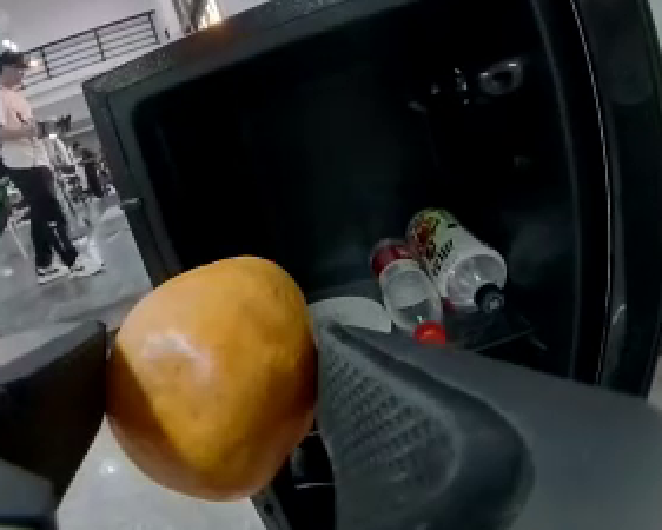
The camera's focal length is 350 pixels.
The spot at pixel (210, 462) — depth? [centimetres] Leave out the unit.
9.2
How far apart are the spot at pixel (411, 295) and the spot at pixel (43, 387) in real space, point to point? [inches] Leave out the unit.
18.0
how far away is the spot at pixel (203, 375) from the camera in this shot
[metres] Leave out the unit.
0.093
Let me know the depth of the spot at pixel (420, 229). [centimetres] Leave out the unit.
56.9
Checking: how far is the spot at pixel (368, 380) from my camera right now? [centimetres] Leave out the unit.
8.9
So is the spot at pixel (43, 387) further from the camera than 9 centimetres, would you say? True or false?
false
